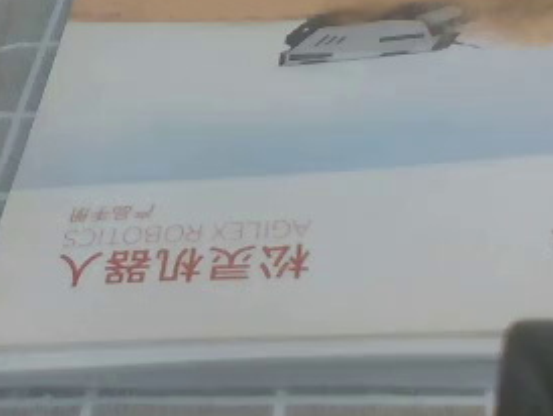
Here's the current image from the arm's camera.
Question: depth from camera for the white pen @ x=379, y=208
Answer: I can't answer that: there isn't a white pen in the photo.

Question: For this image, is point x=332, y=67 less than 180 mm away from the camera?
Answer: No.

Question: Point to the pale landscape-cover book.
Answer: x=400, y=99

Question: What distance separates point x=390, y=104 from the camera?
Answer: 352 mm.

